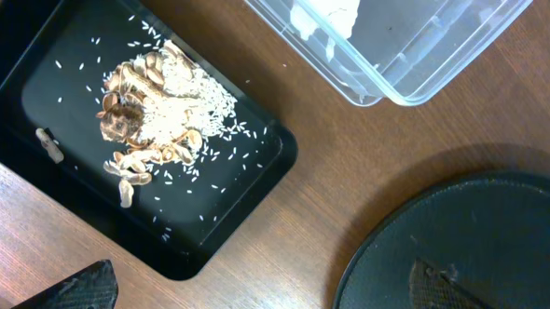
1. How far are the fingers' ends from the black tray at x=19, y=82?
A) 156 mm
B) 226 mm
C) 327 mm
C
